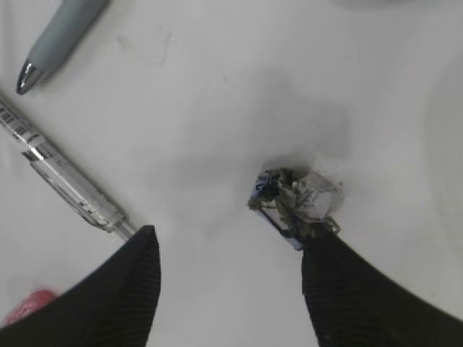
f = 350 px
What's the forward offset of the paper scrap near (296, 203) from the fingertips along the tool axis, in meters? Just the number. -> 0.022
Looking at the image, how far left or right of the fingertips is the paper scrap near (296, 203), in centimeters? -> right 2.7
